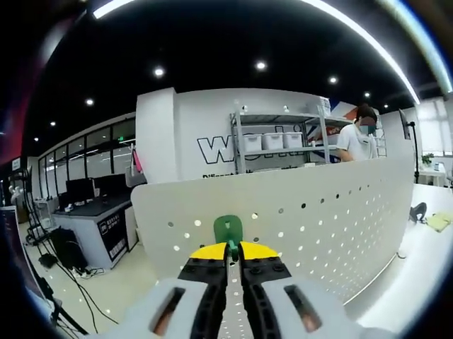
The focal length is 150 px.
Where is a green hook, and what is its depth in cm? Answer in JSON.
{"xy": [228, 229], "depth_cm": 12.5}
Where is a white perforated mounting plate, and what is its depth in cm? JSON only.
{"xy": [318, 226], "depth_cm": 13.9}
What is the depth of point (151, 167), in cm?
214.2
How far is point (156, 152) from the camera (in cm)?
214.3
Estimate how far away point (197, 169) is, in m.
2.49
